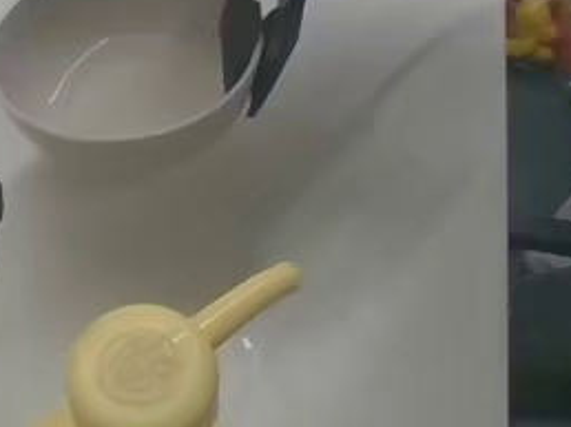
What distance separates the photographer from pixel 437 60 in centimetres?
51.4

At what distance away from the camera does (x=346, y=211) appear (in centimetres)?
45.2

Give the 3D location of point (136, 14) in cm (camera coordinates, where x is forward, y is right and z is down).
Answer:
(46.1, -8.1, -10.8)

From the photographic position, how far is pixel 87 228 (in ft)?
1.41

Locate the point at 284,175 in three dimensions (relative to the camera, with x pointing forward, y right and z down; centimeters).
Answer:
(45.8, -0.1, -2.0)

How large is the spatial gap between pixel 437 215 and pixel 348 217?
0.05 m

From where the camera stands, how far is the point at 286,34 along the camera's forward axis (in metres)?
0.40

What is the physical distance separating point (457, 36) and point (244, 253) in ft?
0.66

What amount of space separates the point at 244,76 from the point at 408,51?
151 millimetres

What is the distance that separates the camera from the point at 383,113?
1.606ft

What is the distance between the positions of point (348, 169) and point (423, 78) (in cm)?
8.2

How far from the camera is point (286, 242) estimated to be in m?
0.44

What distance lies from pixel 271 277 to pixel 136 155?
0.620ft

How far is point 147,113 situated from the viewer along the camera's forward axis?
17.53 inches

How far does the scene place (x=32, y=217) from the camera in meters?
0.43

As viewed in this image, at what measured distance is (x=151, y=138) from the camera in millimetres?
371

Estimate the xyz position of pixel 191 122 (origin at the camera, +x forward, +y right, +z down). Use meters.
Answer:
(0.377, -0.041, -0.040)
